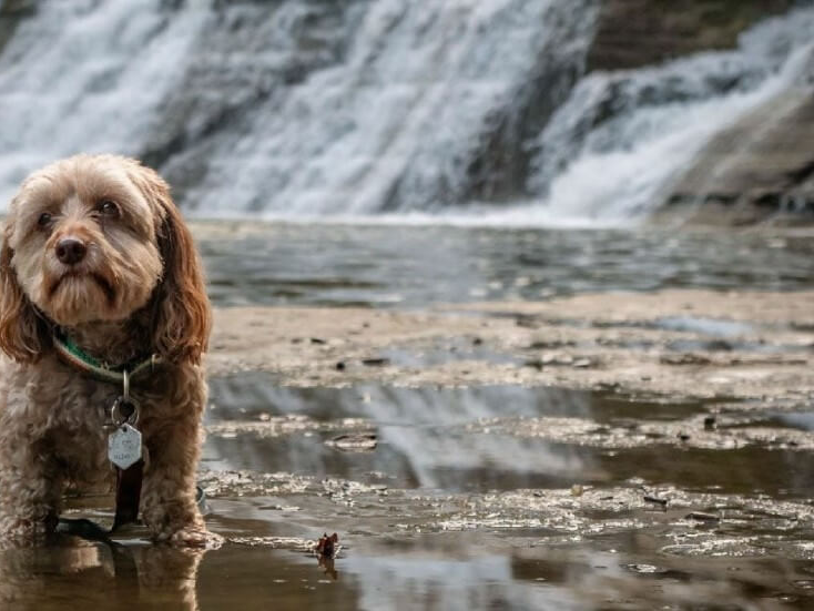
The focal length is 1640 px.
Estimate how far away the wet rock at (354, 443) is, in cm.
651.6
